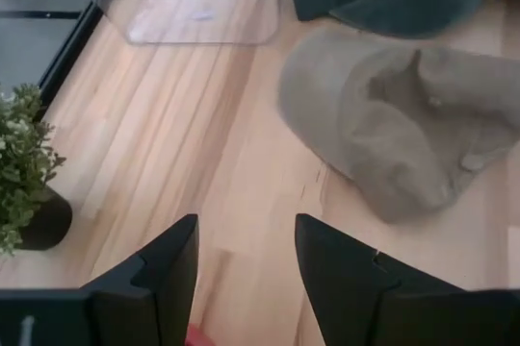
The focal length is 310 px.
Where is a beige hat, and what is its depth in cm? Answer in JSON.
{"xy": [406, 111], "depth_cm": 26.8}
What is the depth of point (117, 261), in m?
0.315
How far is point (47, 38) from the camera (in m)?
0.503
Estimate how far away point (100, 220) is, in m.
0.340
